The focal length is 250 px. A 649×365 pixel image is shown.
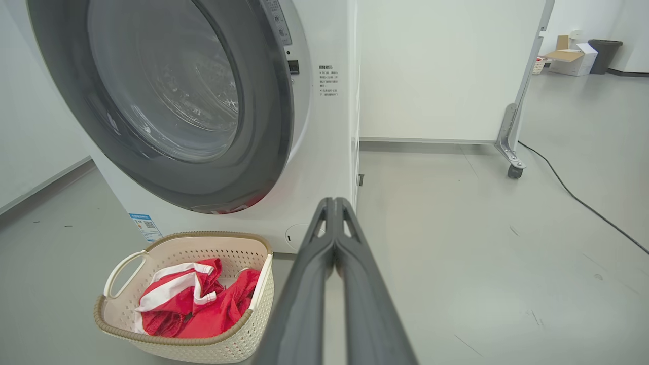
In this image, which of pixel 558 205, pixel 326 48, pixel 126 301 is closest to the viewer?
pixel 326 48

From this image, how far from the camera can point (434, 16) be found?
786 millimetres

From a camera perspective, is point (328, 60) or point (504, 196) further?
point (504, 196)

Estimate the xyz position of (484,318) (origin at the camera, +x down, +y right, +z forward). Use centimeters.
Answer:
(22.9, 32.0, 48.5)

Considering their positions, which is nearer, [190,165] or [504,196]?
[190,165]

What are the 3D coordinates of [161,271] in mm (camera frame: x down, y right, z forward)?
(143, -341, 515)

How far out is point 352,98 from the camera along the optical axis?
0.399 metres

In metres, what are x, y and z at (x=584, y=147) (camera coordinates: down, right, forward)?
(-0.247, 1.142, 1.034)

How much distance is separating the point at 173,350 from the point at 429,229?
0.648 metres

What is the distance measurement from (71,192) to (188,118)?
3.221ft

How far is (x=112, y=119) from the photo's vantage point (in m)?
0.460

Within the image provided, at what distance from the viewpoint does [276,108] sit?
32.6 centimetres

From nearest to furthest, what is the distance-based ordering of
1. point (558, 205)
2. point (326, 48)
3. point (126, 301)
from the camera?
point (326, 48) < point (126, 301) < point (558, 205)

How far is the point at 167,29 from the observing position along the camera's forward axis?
388 millimetres

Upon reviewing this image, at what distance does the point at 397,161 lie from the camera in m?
1.051

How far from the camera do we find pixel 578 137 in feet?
3.672

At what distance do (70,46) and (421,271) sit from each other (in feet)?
2.636

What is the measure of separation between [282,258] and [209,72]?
0.441 meters

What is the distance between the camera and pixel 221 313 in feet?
1.472

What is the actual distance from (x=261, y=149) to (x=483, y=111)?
3.019 feet

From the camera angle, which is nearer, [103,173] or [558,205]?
[103,173]

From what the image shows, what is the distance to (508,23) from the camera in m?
0.764

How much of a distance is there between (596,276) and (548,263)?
95 millimetres
